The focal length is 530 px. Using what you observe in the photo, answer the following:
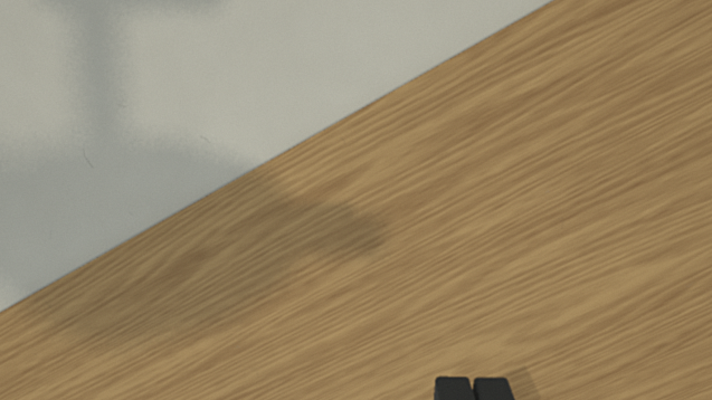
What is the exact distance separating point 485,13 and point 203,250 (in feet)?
0.55

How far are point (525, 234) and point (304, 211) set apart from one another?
0.348ft

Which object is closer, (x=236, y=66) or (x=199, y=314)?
(x=236, y=66)

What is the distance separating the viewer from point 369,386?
28.2 centimetres

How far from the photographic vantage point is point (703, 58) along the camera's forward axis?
228mm

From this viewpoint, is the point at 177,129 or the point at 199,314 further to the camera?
the point at 199,314

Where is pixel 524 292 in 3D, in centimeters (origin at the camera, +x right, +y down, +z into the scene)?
(8.4, 4.6, 26.4)

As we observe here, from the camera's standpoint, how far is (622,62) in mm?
229

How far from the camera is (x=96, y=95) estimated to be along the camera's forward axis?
238 mm

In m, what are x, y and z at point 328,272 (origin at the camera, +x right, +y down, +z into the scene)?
(-0.014, 0.035, 0.262)

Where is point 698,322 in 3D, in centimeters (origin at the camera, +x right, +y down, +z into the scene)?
(17.2, 6.2, 26.8)

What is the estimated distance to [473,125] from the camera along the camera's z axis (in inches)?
9.39

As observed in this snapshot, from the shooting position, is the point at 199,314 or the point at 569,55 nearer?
the point at 569,55

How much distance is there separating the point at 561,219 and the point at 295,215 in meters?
0.13

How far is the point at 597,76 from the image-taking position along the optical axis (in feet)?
0.76

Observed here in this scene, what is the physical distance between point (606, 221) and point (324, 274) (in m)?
0.14

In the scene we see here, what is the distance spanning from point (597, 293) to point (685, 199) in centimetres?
6.0

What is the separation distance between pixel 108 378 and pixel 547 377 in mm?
231

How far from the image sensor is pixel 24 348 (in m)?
0.28

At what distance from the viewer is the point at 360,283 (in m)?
0.26

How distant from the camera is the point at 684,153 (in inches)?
9.50
